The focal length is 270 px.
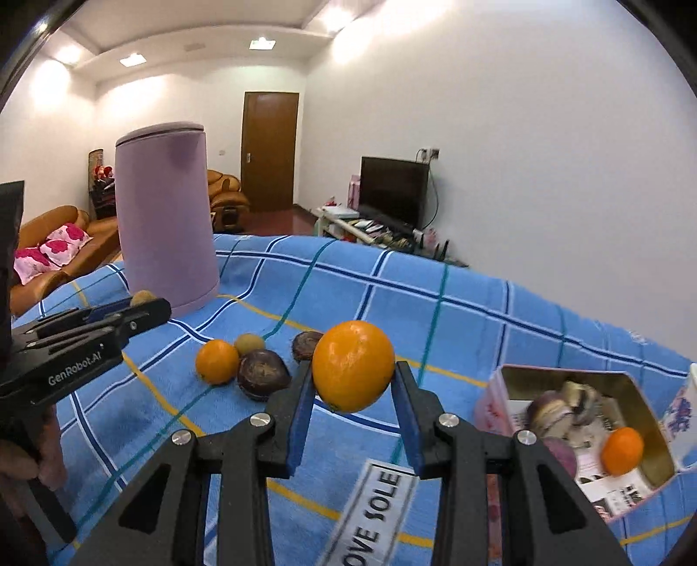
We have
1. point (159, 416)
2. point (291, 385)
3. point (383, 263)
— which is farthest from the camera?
point (383, 263)

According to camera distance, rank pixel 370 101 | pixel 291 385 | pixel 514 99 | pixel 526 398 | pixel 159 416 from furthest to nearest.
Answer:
pixel 370 101, pixel 514 99, pixel 526 398, pixel 159 416, pixel 291 385

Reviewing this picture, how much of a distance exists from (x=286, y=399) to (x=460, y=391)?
185 mm

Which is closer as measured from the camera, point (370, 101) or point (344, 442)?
point (344, 442)

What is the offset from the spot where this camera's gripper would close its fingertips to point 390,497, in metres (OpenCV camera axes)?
(0.023, 0.089, 0.005)

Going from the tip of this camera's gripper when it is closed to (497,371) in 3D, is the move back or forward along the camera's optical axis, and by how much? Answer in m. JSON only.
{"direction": "forward", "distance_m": 0.051}

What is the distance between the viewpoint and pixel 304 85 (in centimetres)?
334.1

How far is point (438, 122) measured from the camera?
1.43 meters

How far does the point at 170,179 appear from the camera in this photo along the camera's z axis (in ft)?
0.71

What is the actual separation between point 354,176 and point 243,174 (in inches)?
94.59

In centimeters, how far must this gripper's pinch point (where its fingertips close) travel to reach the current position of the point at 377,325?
15.6

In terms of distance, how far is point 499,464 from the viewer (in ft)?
0.20

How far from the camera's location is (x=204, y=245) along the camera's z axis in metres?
0.30

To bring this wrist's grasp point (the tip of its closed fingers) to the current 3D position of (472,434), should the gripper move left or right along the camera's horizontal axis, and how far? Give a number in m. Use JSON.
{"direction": "right", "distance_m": 0.036}

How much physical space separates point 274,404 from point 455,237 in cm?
166.0

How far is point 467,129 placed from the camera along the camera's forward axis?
1254 millimetres

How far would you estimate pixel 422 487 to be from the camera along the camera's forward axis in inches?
5.54

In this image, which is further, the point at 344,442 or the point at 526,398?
the point at 526,398

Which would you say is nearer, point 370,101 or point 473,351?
point 473,351

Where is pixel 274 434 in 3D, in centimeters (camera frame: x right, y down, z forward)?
(-2.4, 4.3, 7.5)

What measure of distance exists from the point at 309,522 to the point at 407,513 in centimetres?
6.0

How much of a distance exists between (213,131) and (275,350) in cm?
440.4

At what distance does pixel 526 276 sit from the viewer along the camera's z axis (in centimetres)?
115.5

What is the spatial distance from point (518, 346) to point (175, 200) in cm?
40.4

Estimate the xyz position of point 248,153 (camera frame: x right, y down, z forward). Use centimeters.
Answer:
(-163.6, -232.4, 356.8)

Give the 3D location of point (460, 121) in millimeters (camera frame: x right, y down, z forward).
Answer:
(668, -1094, 1273)

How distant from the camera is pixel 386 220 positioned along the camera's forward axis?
74.84 inches
